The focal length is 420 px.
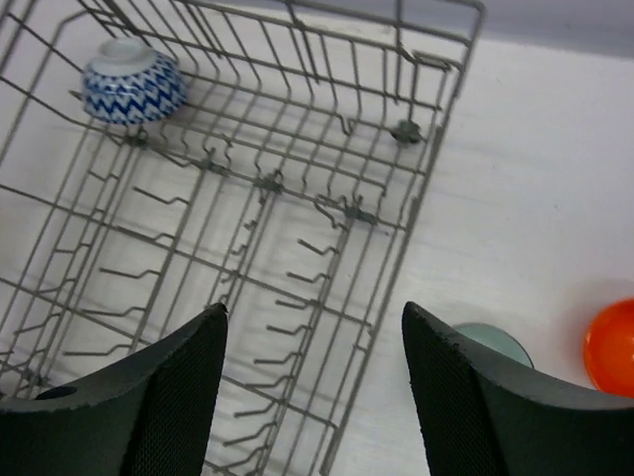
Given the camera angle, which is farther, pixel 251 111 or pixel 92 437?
pixel 251 111

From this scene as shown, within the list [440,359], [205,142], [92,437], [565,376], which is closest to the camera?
[92,437]

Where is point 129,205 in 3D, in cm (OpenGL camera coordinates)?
(-23.8, 4.1, -53.7)

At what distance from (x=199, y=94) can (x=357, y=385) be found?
407mm

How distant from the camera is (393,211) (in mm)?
489

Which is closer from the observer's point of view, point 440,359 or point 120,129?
point 440,359

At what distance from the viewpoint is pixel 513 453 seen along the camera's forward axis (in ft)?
0.216

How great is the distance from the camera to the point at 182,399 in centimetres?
9.7

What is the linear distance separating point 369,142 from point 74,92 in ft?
1.307

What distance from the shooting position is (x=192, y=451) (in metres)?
0.106

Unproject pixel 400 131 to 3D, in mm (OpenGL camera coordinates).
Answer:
(95, 121, -484)

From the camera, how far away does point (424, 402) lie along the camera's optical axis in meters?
0.118

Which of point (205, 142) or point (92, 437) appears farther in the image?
point (205, 142)

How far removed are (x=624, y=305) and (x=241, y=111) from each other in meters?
0.472

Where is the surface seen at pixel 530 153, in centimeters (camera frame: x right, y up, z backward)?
(24.5, 9.7, -48.4)

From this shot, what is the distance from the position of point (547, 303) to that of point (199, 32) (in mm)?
545

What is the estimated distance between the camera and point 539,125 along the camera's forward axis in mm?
488

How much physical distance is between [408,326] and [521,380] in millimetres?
60

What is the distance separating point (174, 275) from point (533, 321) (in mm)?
414

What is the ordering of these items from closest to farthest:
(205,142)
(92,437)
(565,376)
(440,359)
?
(92,437), (440,359), (565,376), (205,142)

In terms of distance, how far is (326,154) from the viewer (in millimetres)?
500

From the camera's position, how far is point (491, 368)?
87 mm

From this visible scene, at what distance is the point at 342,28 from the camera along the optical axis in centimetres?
54.2
